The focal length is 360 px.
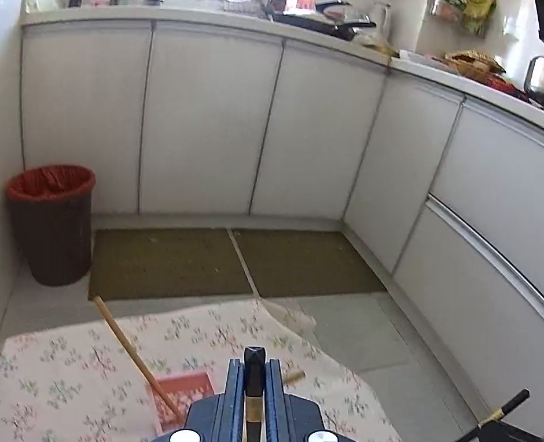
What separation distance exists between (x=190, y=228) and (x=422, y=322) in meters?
0.89

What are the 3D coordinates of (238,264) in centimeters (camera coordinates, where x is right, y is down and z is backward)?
(-11.4, 14.6, -119.6)

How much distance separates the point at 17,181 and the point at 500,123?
130.8cm

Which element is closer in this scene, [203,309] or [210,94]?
[203,309]

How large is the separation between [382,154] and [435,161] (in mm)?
266

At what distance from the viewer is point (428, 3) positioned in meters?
1.30

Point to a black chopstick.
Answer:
(254, 415)

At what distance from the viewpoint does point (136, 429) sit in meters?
0.38

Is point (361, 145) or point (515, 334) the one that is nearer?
point (515, 334)

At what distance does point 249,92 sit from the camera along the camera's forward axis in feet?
3.62

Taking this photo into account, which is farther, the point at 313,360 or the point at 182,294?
the point at 182,294

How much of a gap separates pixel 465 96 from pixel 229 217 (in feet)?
3.02

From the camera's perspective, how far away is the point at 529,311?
66.0cm

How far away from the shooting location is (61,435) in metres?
0.33

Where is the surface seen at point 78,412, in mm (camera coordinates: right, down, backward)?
(-257, 242, -371)

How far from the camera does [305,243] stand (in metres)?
1.41

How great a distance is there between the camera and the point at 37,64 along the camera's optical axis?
82.7cm

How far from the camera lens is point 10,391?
0.36 m
